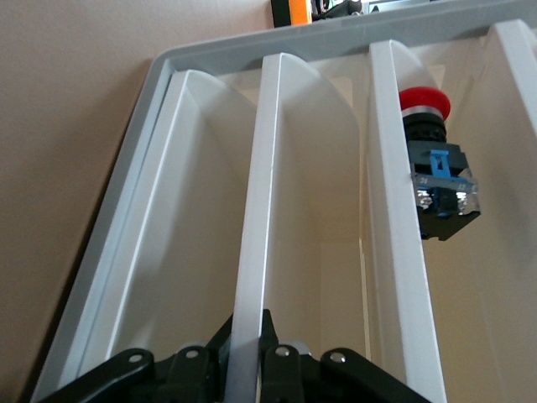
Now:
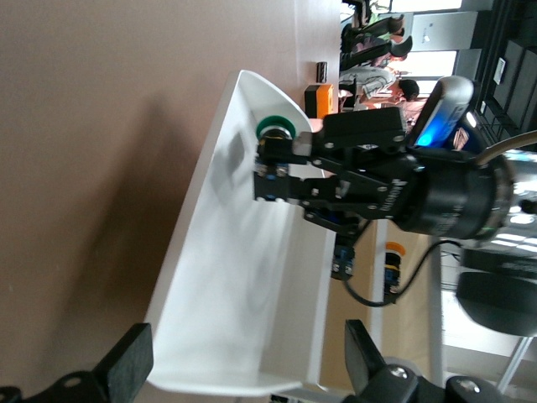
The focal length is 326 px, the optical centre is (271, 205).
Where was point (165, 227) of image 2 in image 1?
out of view
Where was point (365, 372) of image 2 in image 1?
on the gripper
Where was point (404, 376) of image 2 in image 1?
on the gripper
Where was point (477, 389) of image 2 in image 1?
on the gripper
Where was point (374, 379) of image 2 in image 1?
on the gripper
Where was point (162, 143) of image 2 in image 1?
out of view
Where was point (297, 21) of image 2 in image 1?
out of view
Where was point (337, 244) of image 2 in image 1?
[412, 142]
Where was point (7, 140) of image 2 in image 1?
out of view
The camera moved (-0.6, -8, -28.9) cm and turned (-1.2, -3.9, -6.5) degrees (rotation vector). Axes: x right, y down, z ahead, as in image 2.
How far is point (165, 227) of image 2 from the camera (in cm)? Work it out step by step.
In image 1: out of view, so can't triangulate
Depth by eye ≈ 33.9 cm
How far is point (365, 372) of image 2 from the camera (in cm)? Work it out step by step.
In image 1: it moves with the camera, so can't triangulate
Depth by eye ≈ 11.5 cm
